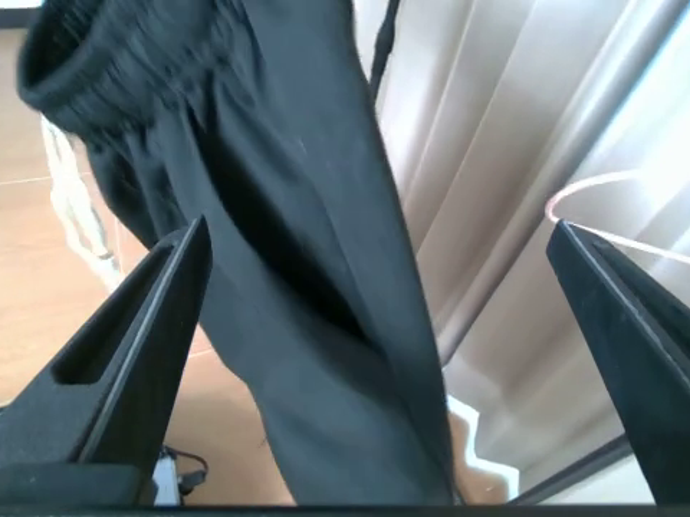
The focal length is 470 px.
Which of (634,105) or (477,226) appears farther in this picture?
(477,226)

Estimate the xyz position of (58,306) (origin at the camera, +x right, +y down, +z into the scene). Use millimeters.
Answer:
(-808, 135, 1296)

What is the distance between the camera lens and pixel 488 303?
1022 mm

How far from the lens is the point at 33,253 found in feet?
4.564

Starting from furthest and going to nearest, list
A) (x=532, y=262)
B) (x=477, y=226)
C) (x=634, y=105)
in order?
1. (x=477, y=226)
2. (x=532, y=262)
3. (x=634, y=105)

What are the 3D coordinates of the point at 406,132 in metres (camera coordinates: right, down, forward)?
(0.166, -0.349, 1.288)

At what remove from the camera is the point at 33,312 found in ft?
4.167

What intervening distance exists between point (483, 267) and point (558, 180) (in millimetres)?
281

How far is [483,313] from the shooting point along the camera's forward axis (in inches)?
41.43

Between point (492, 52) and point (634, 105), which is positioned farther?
point (492, 52)

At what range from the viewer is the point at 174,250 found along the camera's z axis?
0.136m

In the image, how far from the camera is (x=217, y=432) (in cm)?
118.8

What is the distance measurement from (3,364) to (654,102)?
4.841 ft

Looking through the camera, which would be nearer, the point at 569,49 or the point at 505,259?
the point at 569,49

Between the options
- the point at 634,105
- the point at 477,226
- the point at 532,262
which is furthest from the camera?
the point at 477,226

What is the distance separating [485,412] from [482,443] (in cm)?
8.1

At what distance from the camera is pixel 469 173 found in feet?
3.316

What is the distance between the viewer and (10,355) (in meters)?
1.183

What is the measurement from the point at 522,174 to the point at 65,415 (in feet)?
3.243

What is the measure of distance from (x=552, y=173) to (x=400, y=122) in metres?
0.579

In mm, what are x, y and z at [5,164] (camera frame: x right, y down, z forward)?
(-1183, -327, 1595)

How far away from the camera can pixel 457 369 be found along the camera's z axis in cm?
123.1

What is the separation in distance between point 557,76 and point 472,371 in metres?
0.728
